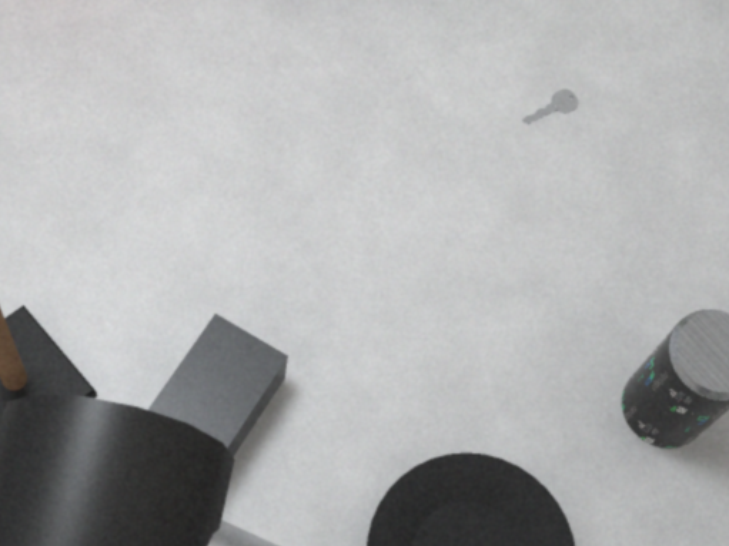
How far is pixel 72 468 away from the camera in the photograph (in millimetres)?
425

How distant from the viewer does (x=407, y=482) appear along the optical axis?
91.3 cm

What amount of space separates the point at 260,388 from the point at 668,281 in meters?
0.35

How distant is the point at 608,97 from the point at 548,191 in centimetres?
11.0

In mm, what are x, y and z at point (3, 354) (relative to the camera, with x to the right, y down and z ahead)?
(-237, 53, 847)

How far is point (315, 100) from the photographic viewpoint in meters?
1.05

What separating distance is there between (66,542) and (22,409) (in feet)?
0.18

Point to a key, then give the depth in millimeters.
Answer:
(557,104), 1073 millimeters

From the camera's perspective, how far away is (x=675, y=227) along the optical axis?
3.411 feet

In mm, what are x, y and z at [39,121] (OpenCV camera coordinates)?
(-257, -119, 1018)

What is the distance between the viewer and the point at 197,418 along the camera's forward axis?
88.2cm

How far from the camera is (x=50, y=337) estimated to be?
93.1 cm

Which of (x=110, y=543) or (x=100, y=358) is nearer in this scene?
(x=110, y=543)

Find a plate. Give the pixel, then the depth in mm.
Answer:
(474, 543), 910 mm

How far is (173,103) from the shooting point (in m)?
1.04

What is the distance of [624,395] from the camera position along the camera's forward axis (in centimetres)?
96.1

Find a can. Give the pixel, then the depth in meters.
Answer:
(692,378), 0.852 meters

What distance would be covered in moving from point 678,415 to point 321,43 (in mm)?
429
